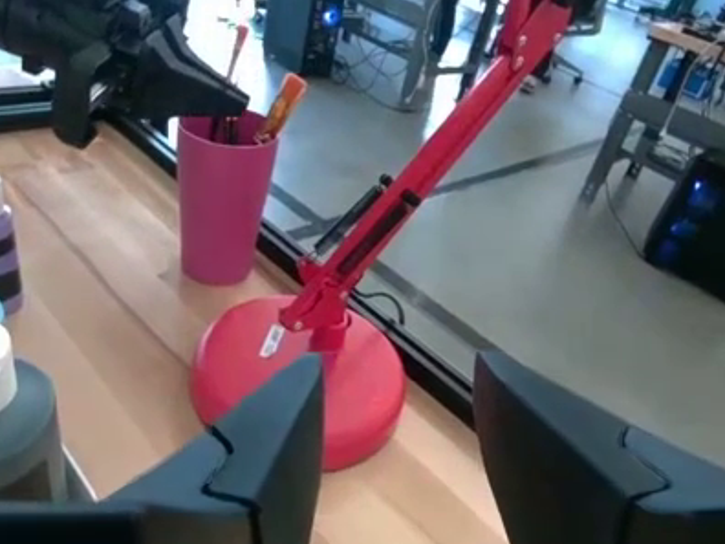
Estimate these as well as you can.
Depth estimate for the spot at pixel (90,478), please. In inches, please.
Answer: about 13.0 inches
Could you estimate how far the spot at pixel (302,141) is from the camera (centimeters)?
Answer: about 285.1 centimeters
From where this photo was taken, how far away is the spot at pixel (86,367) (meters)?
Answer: about 0.394 meters
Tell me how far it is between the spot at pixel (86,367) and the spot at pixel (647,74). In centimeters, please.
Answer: about 274.8 centimeters
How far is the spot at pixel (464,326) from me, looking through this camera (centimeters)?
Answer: about 192.5 centimeters
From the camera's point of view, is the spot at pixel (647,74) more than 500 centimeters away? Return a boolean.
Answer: false
